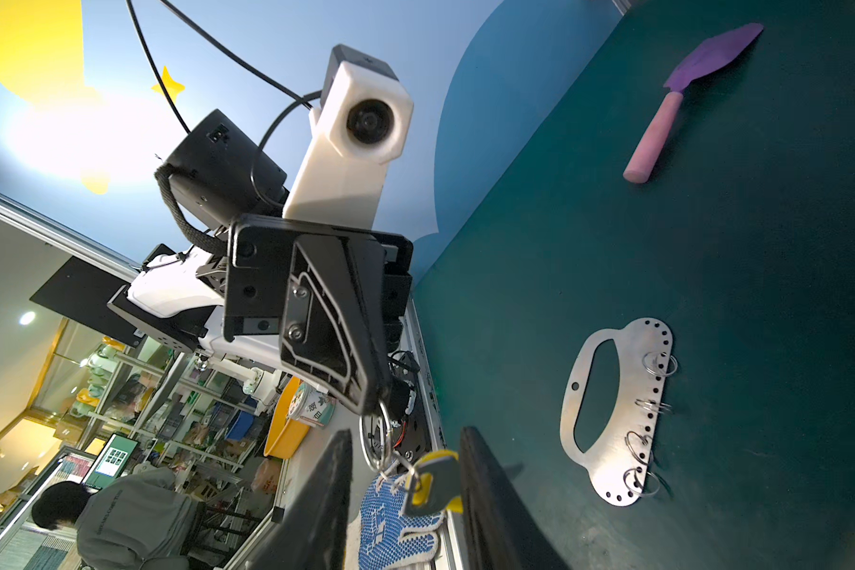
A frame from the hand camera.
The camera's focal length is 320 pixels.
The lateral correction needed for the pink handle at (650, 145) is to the right.
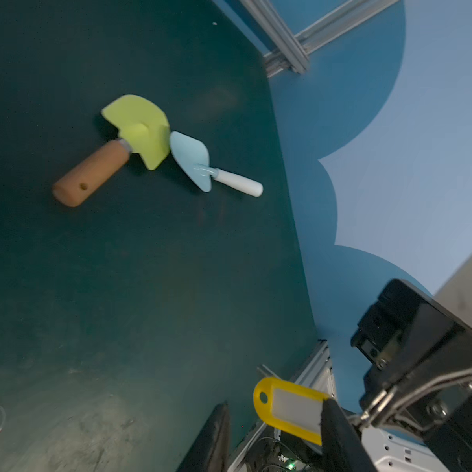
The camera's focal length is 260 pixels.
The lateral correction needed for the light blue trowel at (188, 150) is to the left.
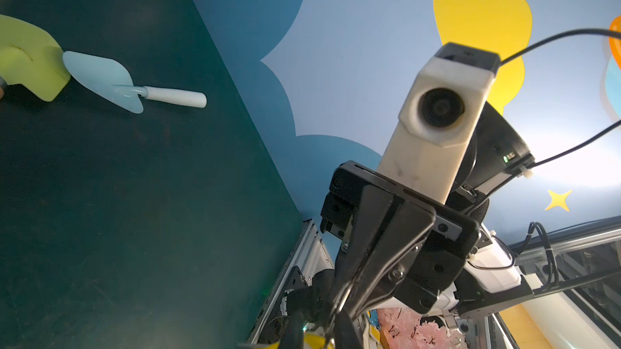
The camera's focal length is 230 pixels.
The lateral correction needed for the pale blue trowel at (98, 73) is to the left.
